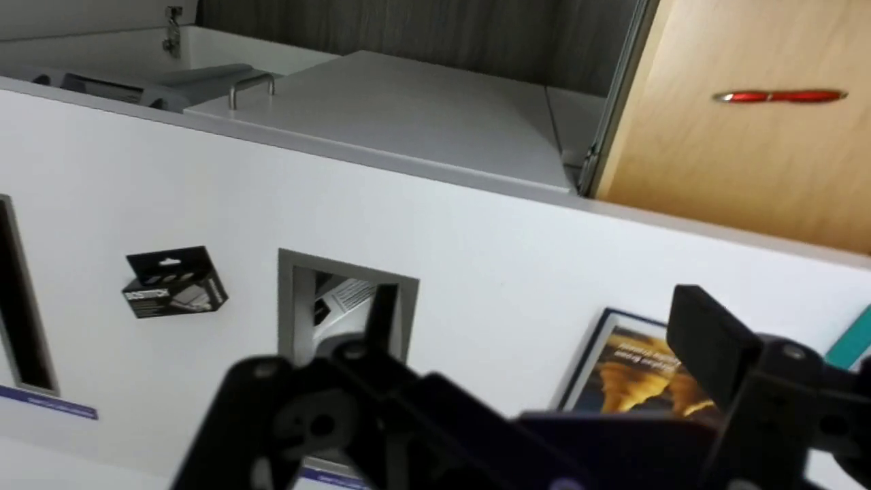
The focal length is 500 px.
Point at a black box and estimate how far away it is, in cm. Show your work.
Location: (177, 288)
Endpoints: (125, 288), (219, 277)
Size in the image = sqrt((219 - 125)^2 + (288 - 277)^2) = 95 px
Physical size: about 10.9 cm
Depth = focal length * physical size / size in the image = 500 * 10.9 / 95 = 57.4 cm
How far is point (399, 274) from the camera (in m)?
0.551
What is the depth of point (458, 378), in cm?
60.9
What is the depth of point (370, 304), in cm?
72.1
